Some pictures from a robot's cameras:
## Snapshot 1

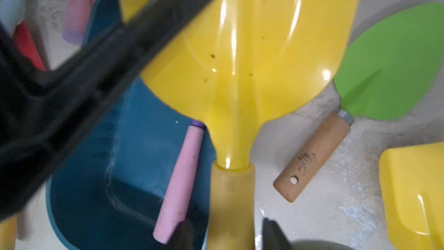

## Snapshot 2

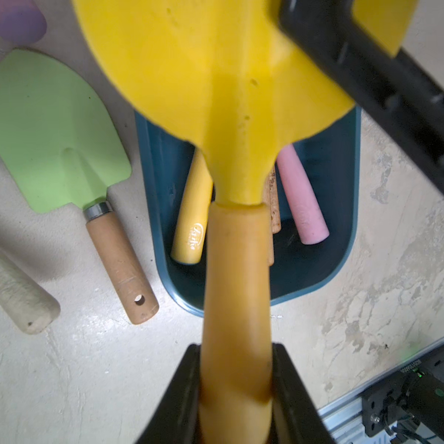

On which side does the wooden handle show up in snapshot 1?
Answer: right
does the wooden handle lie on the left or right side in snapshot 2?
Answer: left
